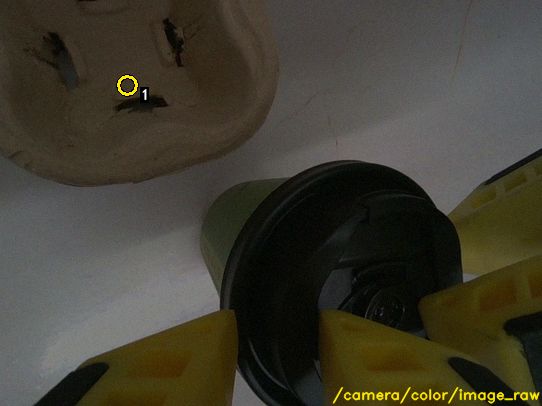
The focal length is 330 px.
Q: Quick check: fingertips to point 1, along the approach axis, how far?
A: roughly 8.6 cm
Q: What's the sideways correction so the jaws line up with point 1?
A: left by 6.7 cm
